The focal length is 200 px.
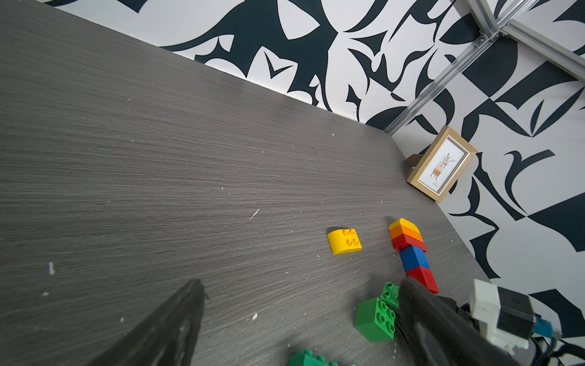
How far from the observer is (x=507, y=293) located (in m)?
0.219

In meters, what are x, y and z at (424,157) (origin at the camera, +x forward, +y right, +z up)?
(0.674, 0.417, 0.056)

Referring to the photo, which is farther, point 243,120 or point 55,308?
point 243,120

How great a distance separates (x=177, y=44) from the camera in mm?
431

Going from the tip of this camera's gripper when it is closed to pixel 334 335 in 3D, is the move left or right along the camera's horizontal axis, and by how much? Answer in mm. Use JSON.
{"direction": "right", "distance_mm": 45}

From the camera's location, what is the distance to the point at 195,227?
0.241 m

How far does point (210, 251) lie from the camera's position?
234mm

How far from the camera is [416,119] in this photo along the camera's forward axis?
35.18 inches

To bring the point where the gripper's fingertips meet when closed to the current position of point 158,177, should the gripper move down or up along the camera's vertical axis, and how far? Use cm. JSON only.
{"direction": "up", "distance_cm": 4.9}

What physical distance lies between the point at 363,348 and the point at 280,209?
0.205 m

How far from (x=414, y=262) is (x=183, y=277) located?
1.277 feet

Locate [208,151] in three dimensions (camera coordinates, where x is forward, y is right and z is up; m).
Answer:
(0.318, -0.139, 0.035)

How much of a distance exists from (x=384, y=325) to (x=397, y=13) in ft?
2.286

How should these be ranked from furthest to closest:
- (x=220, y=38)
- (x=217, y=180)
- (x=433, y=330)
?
(x=220, y=38) > (x=217, y=180) > (x=433, y=330)

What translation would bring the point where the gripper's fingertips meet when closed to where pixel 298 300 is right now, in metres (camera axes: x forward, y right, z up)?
(0.160, 0.000, -0.095)

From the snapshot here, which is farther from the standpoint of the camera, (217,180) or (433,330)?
(217,180)

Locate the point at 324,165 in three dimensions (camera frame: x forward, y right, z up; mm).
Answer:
(471, 62, 22)

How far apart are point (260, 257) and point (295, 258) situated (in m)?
0.053

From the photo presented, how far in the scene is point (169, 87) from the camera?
35.5 cm

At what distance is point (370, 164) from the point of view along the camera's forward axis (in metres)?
0.615

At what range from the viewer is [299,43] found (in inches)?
20.87

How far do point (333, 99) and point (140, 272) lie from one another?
663 mm

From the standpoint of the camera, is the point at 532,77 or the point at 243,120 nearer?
the point at 243,120

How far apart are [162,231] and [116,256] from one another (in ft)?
0.134

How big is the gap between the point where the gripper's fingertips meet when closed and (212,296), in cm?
15.9

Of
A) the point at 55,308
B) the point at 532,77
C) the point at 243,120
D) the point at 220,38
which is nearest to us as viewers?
the point at 55,308

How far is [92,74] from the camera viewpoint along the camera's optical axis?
289 millimetres
